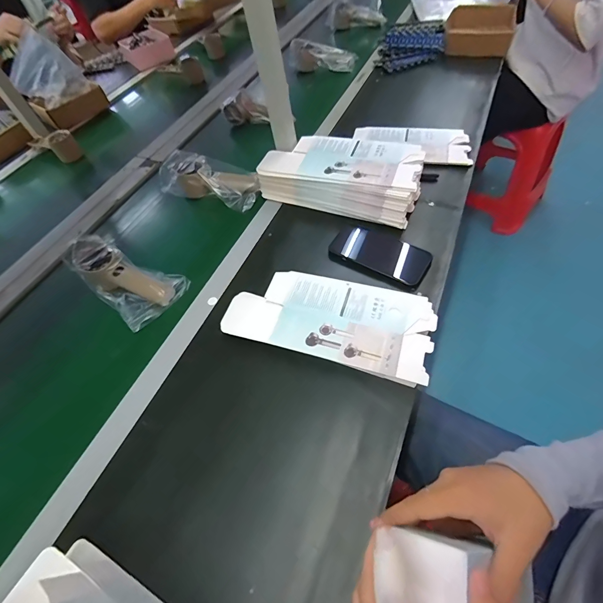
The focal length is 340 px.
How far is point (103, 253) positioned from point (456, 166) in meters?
0.635

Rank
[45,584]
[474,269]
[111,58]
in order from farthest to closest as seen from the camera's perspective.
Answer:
1. [474,269]
2. [111,58]
3. [45,584]

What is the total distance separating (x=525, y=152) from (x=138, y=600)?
1639 millimetres

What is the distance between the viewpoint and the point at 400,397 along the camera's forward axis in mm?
414

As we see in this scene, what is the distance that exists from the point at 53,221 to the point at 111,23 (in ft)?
3.253

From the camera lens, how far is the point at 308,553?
0.336 m

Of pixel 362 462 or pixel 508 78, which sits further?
pixel 508 78

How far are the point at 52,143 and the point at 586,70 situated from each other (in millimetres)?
1496

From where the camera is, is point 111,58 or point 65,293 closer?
point 65,293

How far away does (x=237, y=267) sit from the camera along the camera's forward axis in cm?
55.0

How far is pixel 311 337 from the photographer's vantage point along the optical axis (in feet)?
1.424

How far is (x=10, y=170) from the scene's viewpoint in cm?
89.8

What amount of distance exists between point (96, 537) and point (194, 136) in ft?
2.665

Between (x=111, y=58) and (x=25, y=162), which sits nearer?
(x=25, y=162)

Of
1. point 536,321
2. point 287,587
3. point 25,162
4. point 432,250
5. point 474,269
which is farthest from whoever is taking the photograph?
point 536,321

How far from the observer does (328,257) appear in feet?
1.827

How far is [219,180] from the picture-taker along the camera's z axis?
0.658 metres

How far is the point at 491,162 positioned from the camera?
168.0 centimetres

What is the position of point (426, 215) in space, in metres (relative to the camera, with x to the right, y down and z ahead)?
(0.213, -0.148, 0.584)

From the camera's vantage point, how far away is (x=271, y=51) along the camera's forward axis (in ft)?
1.644

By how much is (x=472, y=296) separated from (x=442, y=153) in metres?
1.186

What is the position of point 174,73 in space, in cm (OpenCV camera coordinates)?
(-39.6, -71.2, 106.7)

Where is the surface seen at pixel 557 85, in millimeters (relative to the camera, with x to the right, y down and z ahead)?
(786, -665, 1050)
